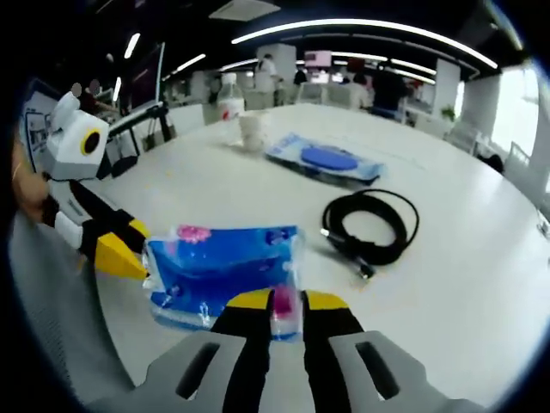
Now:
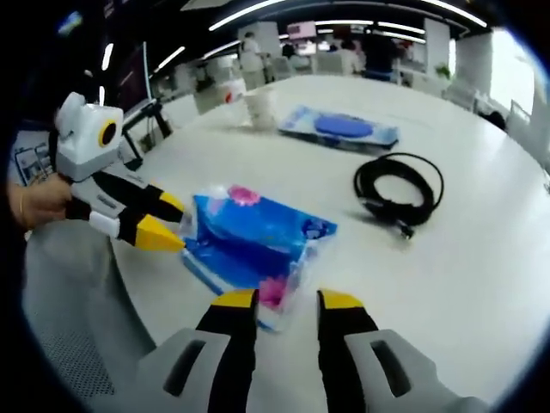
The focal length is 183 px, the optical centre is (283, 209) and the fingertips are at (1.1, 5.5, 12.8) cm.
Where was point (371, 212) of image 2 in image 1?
[334, 247]
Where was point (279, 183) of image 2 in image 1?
[251, 208]
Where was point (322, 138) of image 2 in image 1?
[304, 167]
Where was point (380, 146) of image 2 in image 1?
[359, 181]
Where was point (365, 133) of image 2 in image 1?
[349, 167]
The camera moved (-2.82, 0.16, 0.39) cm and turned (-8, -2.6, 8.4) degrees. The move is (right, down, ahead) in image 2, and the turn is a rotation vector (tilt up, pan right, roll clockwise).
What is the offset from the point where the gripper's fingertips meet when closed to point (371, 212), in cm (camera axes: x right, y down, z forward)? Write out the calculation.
Match in image 1: (334, 247)
Lens distortion: too large to triangulate
Depth ≈ 17.0 cm
Right of the camera ≈ 8.9 cm
Down from the camera ≈ 0.3 cm
Offset = (right, down, depth) − fingertips = (8.9, 0.3, 17.0) − (1.1, 5.5, 12.8) = (7.8, -5.2, 4.2) cm
Between the fingers? no
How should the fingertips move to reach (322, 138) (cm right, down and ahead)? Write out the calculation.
Match in image 1: (304, 167)
Lens distortion: too large to triangulate
Depth ≈ 26.8 cm
Right of the camera ≈ 6.2 cm
Down from the camera ≈ -11.3 cm
Offset = (right, down, depth) − fingertips = (6.2, -11.3, 26.8) − (1.1, 5.5, 12.8) = (5.1, -16.8, 14.0) cm
Between the fingers? no
